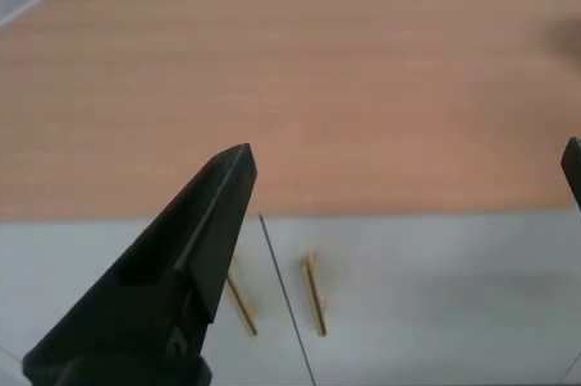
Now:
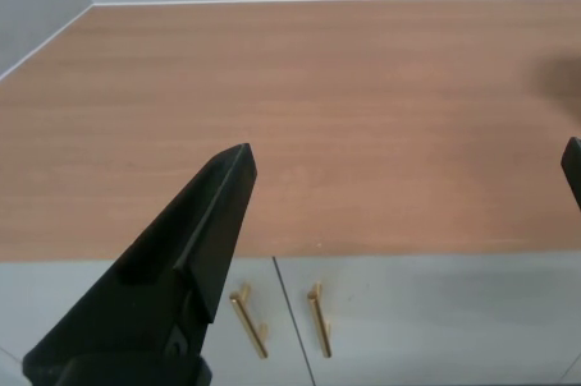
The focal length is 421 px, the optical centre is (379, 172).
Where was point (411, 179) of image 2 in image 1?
[413, 135]
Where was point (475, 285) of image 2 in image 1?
[483, 253]
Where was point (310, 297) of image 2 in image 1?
[302, 265]
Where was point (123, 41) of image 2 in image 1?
[109, 7]
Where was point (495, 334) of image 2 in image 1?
[504, 311]
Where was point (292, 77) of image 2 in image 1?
[286, 39]
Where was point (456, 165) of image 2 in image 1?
[462, 122]
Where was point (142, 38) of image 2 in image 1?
[129, 5]
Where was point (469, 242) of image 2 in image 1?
[477, 197]
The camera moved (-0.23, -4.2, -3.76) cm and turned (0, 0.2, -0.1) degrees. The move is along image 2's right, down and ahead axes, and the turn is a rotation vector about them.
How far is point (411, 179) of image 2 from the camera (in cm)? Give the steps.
Same point in image 1: (413, 135)
Lens distortion: small
With the camera's turn undone = (413, 135) rotated by (0, -0.2, 0.1) degrees = (412, 135)
Disparity in y = 135 − 179 = -44 px
Pixels from centre = 135 − 172 = -37 px
Depth = (focal length × move down − pixels from centre × move ahead) / disparity = (421 × (-4.2) − (-37) × (-3.76)) / (-44) = (-1768.2 − 139.12) / (-44) = -1907.32 / (-44) = 43.3 cm
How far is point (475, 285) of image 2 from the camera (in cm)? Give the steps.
Same point in image 1: (483, 253)
Lens distortion: small
With the camera's turn undone = (483, 253) rotated by (0, -0.2, 0.1) degrees = (481, 253)
Disparity in y = 253 − 285 = -32 px
Pixels from centre = 253 − 172 = 81 px
Depth = (focal length × move down − pixels from centre × move ahead) / disparity = (421 × (-4.2) − 81 × (-3.76)) / (-32) = (-1768.2 − (-304.56)) / (-32) = -1463.64 / (-32) = 45.7 cm
